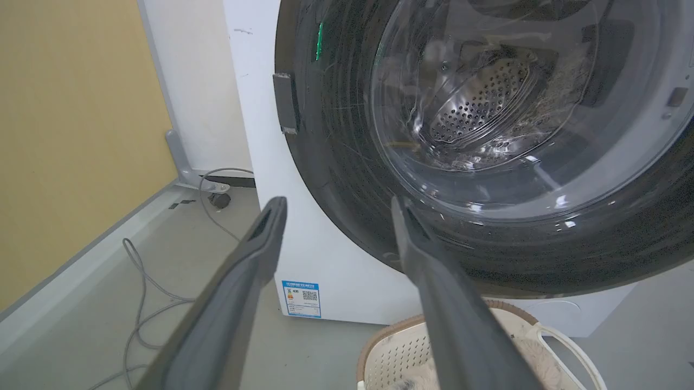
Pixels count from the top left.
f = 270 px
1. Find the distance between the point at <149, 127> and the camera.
81.7 cm
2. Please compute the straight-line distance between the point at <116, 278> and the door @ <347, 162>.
75.3 cm
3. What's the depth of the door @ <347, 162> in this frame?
31.9 cm
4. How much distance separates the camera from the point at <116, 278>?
67.9 cm
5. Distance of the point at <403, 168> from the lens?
35.8 cm
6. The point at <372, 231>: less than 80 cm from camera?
yes
